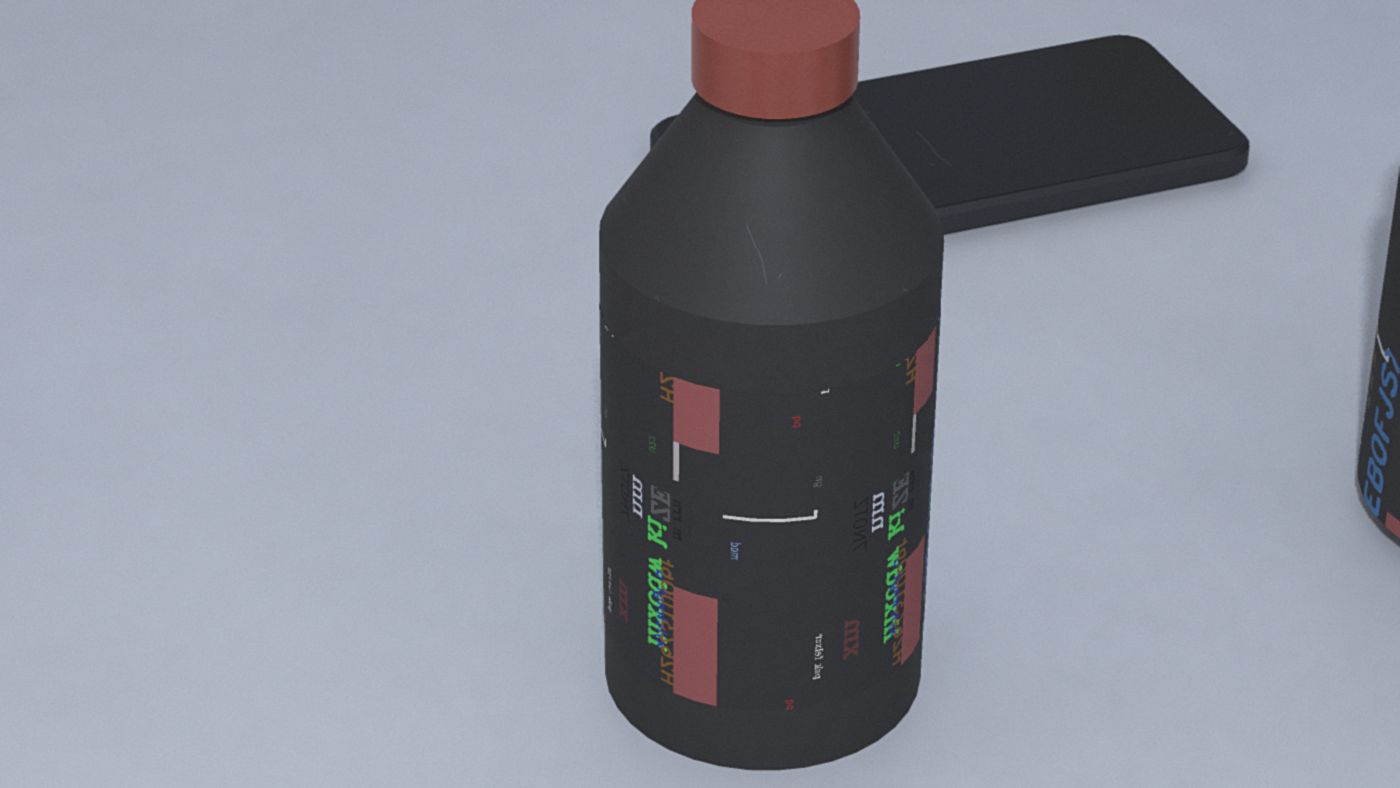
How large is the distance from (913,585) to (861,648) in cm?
1.7

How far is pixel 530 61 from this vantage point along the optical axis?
2.900 feet

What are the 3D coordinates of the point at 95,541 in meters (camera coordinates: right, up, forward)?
(-0.128, -0.031, 0.707)

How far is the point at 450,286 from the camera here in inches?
31.15

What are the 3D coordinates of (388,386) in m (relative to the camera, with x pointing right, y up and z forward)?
(-0.071, 0.002, 0.756)

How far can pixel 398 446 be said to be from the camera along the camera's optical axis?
736 millimetres

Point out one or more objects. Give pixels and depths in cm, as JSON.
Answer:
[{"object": "bottle", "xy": [768, 404], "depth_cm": 59.8}]

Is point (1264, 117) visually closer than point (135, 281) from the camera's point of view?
No

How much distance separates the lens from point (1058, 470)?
730 millimetres

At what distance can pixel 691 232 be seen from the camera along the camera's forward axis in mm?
592

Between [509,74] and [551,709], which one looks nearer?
[551,709]

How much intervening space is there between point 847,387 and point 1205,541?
14.0cm

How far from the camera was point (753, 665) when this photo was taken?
2.072ft

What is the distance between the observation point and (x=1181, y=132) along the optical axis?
837 millimetres

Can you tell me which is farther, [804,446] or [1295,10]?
[1295,10]

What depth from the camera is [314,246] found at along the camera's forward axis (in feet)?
2.644

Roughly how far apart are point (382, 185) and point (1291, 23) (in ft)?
0.839

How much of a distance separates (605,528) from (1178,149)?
0.247 metres
